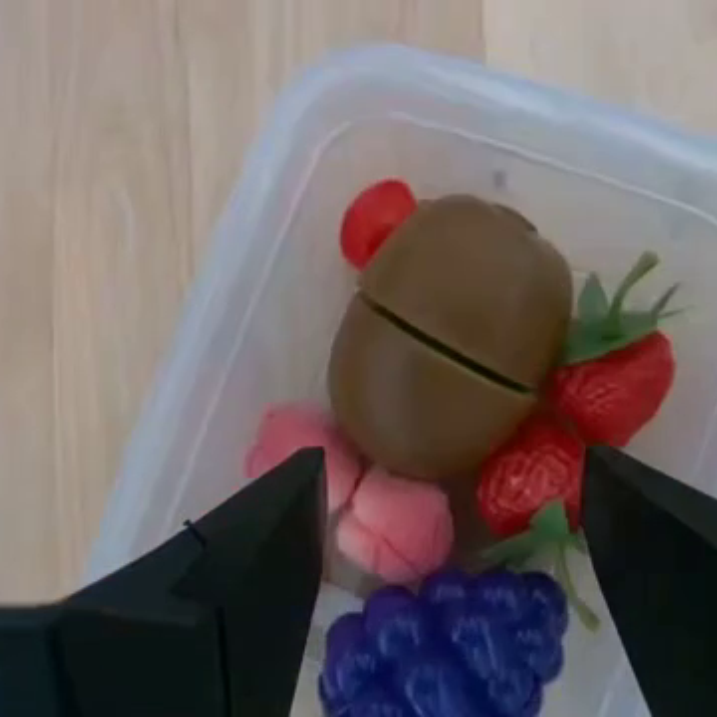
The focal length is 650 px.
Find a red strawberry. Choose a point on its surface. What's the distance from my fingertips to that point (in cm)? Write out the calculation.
Where the fingertips would meet: pixel (452, 472), depth ≈ 10.9 cm
Red strawberry: pixel (530, 475), depth ≈ 14.8 cm
Ahead = object depth − fingertip depth = 14.8 − 10.9 = 3.9 cm
Right of the fingertips ≈ 2.2 cm
Down from the fingertips ≈ 0.7 cm
Total distance = √(ahead² + right² + down²) = √(3.9² + 2.2² + 0.7²) = 4.5 cm
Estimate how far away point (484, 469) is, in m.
0.15
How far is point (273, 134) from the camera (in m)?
0.14
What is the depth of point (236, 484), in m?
0.19
